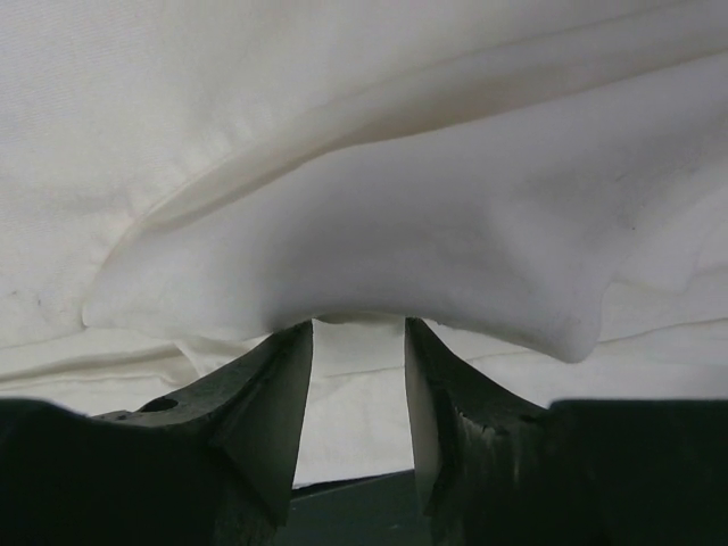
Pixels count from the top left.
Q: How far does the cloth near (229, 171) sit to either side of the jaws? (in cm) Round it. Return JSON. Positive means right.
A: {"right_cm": -4}
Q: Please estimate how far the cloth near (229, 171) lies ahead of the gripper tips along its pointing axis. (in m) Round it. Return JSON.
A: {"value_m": 0.02}
